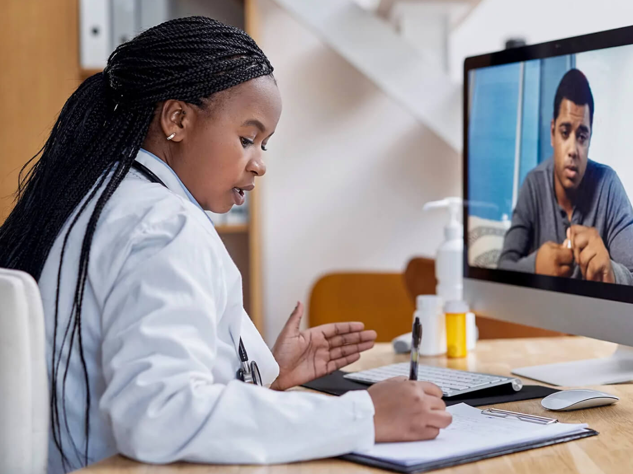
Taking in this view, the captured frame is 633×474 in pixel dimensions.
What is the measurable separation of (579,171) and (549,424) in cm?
48

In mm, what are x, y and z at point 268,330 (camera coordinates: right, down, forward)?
(-170, 331, 2728)

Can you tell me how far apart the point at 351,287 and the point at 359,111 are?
0.63 m

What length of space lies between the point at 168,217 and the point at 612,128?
711mm

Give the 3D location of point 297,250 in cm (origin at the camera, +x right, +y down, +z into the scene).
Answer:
(-7, 5, 271)

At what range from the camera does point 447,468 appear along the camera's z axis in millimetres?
792

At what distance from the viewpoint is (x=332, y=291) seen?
248cm

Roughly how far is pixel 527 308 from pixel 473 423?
50 cm

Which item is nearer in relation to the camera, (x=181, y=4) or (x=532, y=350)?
(x=532, y=350)

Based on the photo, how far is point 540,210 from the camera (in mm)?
1330

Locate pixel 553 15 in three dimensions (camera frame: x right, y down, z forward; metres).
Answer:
(0.79, -0.74, 2.52)

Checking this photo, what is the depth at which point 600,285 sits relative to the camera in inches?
47.7

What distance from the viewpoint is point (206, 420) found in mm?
777

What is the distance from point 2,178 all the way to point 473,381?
194 cm

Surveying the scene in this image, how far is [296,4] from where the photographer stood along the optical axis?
241 cm

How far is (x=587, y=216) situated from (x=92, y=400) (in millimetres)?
798

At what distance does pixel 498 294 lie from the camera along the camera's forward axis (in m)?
1.47

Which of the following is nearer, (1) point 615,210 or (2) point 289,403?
(2) point 289,403

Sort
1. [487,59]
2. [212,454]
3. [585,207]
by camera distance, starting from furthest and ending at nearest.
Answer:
1. [487,59]
2. [585,207]
3. [212,454]

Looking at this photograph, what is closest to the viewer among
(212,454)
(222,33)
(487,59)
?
(212,454)

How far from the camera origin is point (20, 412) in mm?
788

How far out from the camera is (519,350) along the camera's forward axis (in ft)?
5.11

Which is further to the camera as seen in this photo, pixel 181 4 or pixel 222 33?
pixel 181 4
